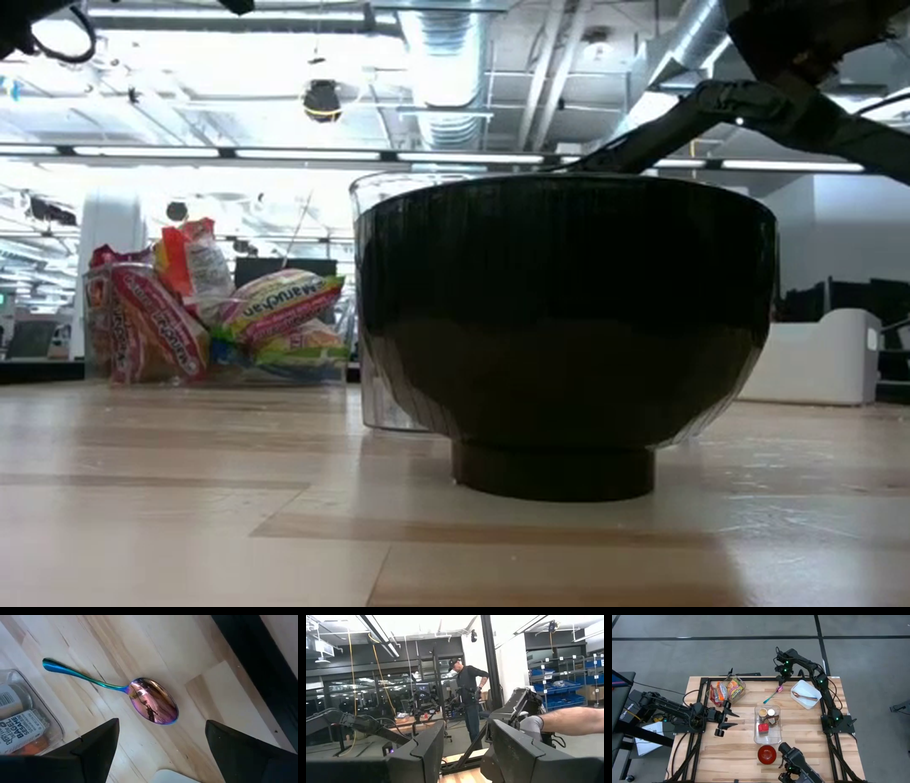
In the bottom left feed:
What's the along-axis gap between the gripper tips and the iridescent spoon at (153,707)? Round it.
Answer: 3 centimeters.
